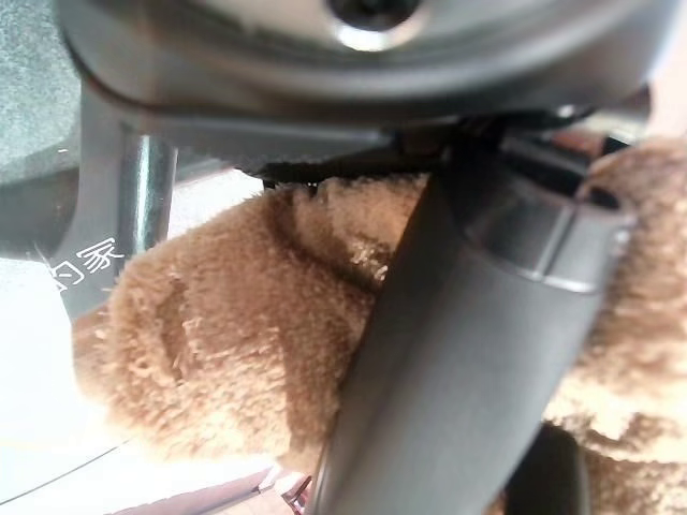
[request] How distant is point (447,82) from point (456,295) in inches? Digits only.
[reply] 1.4
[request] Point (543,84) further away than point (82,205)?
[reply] no
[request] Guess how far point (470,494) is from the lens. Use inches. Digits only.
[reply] 2.9
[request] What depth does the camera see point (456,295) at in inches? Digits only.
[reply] 2.5
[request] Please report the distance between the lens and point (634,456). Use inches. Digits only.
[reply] 2.9
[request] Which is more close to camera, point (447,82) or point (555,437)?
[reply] point (447,82)
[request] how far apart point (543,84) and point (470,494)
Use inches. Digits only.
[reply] 3.3
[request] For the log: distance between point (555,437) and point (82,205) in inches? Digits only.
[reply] 12.0
